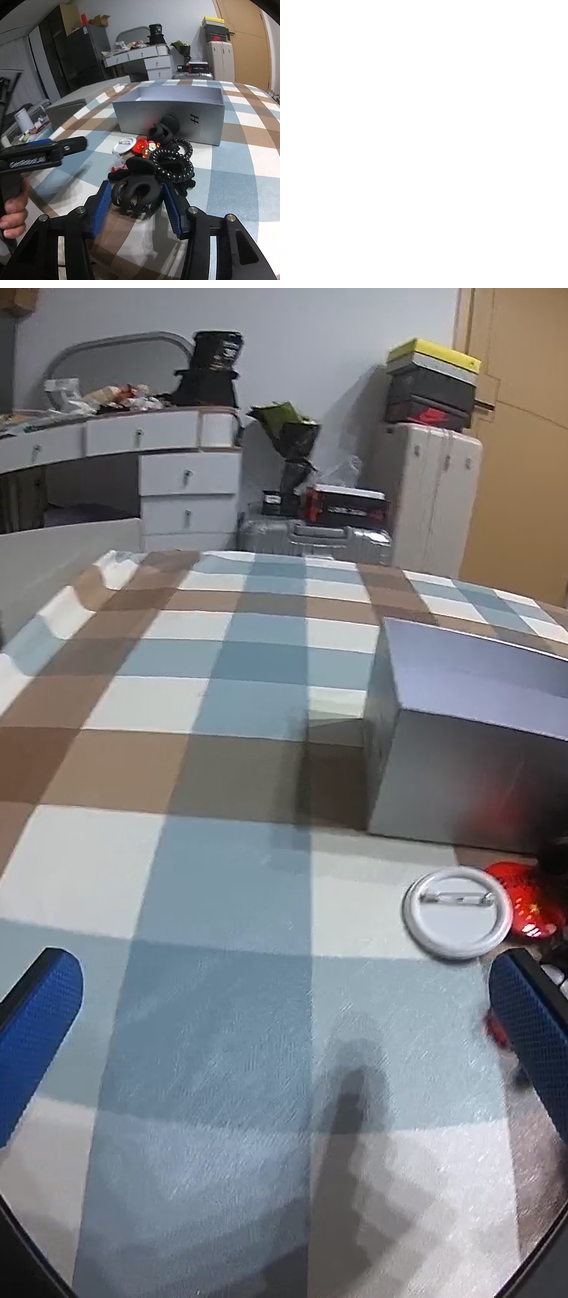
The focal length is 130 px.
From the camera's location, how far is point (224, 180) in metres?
0.125

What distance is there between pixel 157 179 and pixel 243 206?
9.8 centimetres

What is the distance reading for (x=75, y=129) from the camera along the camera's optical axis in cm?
33.2

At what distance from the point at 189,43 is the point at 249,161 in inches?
83.40

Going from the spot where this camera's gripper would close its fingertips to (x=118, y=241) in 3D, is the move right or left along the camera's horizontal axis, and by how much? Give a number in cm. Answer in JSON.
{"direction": "left", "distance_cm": 1.8}

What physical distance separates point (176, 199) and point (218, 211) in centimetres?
6.1

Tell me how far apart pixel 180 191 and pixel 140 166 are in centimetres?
4.9

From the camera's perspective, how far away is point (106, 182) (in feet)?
0.348

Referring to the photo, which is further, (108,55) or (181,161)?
(108,55)

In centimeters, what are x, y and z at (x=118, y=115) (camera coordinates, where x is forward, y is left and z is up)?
(23.5, 3.9, 4.5)

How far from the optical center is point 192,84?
47.6 centimetres

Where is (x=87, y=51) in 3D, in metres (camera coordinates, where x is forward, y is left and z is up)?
(1.606, 0.788, 1.375)

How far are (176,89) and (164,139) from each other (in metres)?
0.143

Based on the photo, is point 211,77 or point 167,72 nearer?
point 211,77

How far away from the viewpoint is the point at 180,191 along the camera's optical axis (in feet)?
0.402

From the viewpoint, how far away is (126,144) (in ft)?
0.693

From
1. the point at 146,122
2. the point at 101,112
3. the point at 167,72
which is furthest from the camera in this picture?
the point at 167,72

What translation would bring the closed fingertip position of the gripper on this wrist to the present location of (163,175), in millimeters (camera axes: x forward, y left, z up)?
(-10, -22, 14)

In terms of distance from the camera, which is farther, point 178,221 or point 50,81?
point 50,81

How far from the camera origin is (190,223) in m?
0.062

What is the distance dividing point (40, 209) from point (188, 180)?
0.203 m

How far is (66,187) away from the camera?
16.6 centimetres

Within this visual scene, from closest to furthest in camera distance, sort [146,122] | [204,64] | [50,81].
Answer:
[146,122] < [204,64] < [50,81]

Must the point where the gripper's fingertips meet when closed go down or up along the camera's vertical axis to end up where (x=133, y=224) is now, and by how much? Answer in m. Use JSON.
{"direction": "down", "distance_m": 0.035}

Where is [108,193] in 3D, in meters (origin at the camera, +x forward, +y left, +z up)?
(0.102, 0.026, -0.045)

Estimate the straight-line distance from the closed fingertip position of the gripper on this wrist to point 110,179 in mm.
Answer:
45

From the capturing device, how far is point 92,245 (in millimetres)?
92
